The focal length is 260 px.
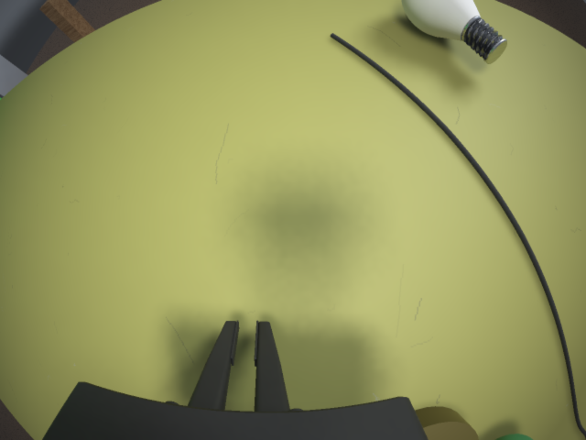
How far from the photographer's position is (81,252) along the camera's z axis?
0.146m

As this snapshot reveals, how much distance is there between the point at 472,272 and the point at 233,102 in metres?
0.176

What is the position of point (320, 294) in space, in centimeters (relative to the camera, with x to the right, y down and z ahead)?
(1.4, 3.7, 12.3)

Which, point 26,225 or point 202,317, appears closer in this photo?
point 202,317

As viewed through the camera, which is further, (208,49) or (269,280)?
(208,49)

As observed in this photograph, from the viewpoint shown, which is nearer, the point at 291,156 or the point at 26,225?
the point at 291,156

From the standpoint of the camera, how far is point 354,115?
142 millimetres

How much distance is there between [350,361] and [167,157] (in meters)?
0.163

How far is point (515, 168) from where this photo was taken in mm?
123

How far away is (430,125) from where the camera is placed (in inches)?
5.32

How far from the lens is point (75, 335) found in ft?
0.437

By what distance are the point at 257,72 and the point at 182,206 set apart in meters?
0.104

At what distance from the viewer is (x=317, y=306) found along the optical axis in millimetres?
122

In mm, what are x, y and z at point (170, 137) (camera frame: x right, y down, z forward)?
(-82, -56, 155)

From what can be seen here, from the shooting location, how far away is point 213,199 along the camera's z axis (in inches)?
5.54

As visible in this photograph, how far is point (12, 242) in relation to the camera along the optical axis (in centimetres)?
16.5

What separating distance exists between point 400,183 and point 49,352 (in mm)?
304
